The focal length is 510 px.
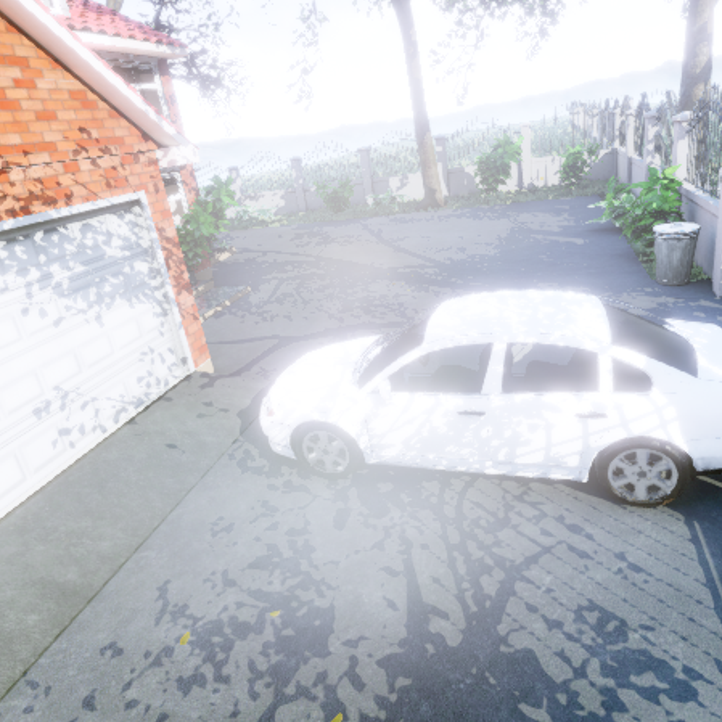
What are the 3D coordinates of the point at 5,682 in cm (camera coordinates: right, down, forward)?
(-245, 220, 371)

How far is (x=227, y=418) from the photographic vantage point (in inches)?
256

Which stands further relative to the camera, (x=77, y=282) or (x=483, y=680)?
(x=77, y=282)

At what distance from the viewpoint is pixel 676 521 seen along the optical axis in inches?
163

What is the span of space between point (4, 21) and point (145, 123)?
172 cm

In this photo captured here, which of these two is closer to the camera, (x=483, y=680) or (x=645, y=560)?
(x=483, y=680)

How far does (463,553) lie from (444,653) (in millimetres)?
835

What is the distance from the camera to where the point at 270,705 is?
3.33 meters

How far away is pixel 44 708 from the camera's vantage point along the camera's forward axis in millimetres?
3525

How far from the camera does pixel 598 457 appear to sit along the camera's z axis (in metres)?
4.26

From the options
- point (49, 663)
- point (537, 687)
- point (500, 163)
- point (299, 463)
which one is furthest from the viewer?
point (500, 163)

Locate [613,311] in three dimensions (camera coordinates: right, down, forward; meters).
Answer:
(3.94, -0.81, 8.03)

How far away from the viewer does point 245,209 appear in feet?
72.9

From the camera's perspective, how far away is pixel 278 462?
18.6 ft

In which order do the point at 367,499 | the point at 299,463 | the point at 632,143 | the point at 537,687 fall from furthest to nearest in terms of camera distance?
the point at 632,143 → the point at 299,463 → the point at 367,499 → the point at 537,687

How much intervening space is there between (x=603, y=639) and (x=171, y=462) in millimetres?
4337

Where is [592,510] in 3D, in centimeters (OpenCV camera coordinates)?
(191, 121, 437)

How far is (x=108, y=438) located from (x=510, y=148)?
16.1 m

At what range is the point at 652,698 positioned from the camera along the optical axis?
3048mm

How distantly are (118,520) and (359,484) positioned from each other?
2.30 meters

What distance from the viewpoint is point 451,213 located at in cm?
1817

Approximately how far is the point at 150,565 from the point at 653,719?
375cm

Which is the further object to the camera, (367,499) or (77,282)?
(77,282)
